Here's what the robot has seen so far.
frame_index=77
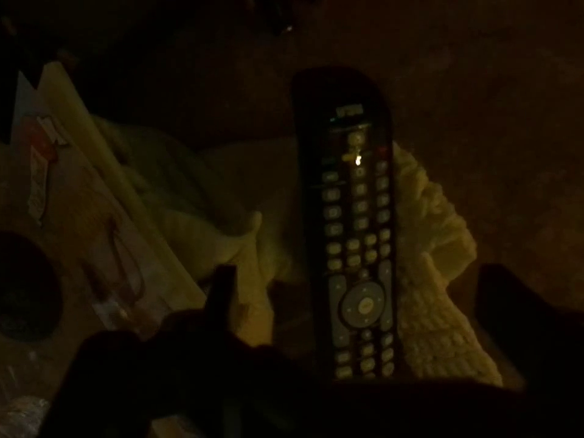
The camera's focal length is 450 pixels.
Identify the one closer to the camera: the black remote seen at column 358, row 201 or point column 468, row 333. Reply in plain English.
The black remote seen at column 358, row 201, by the look of it.
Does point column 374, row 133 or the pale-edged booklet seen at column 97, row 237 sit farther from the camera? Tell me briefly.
The pale-edged booklet seen at column 97, row 237, by depth.
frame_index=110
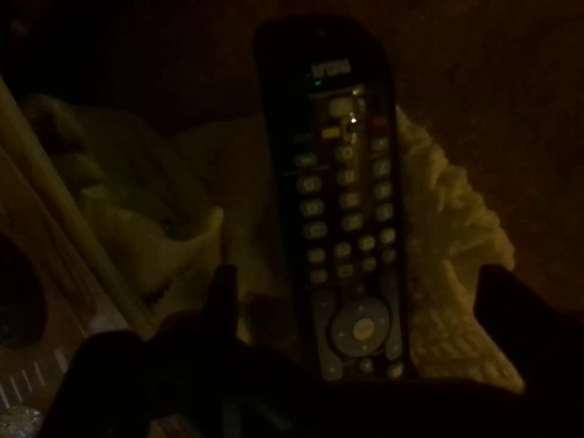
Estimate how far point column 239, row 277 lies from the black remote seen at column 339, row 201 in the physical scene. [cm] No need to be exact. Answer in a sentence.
It's about 5 centimetres.
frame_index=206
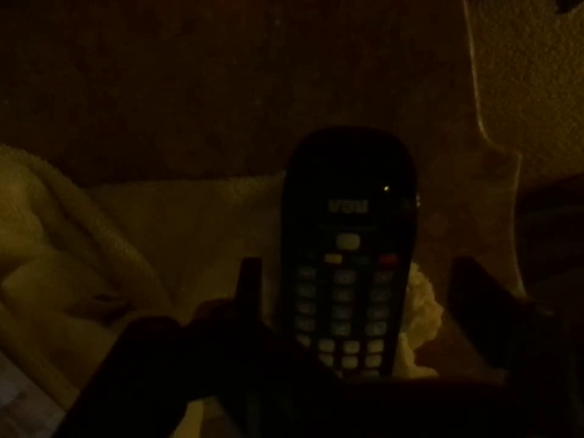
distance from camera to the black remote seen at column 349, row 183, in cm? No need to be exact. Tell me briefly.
Approximately 15 centimetres.
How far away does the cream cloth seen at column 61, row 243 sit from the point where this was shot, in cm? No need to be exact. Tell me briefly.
Maybe 19 centimetres.
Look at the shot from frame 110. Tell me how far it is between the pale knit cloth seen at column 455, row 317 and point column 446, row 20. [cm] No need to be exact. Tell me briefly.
12 centimetres or so.
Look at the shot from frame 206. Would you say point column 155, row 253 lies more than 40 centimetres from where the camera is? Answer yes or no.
no
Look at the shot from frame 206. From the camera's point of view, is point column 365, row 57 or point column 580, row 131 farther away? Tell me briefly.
point column 580, row 131
